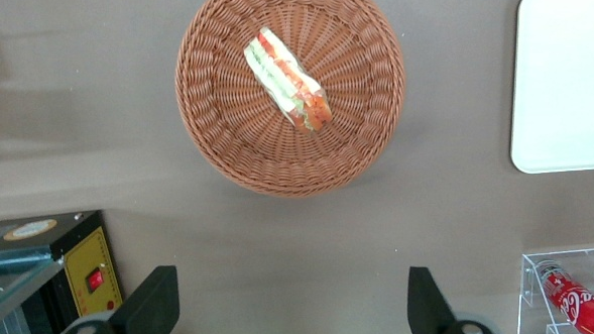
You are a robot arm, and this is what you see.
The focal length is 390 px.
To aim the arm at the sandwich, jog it 0.029m to the left and 0.082m up.
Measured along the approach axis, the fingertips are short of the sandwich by 0.303m.
